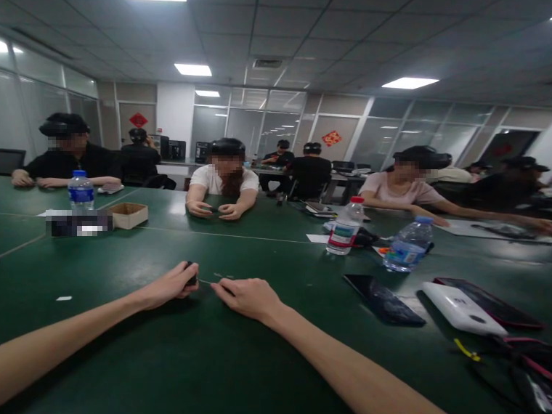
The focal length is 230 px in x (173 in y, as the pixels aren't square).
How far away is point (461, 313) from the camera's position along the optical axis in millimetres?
535

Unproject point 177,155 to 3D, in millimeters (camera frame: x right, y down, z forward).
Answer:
(-1761, -1230, 3893)

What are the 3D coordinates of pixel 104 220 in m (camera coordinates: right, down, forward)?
(-0.522, 0.052, 0.607)

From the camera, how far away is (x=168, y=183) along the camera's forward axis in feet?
11.28

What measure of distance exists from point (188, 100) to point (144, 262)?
22.551 feet

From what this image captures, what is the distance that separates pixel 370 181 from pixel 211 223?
1249mm

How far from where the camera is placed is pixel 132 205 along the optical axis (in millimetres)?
773

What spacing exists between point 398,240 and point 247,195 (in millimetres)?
673

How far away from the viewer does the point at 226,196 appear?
1315 mm

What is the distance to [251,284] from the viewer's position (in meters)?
0.41

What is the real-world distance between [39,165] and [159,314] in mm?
1723

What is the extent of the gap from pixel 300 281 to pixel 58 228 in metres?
0.70

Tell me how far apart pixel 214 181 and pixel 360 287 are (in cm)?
102.2

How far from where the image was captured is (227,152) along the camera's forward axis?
1237 mm

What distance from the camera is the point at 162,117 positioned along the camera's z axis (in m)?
6.15

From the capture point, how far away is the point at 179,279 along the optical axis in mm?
375

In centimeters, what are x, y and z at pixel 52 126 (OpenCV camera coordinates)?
(-131.0, -65.1, 110.9)

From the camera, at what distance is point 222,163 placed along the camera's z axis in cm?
128.5
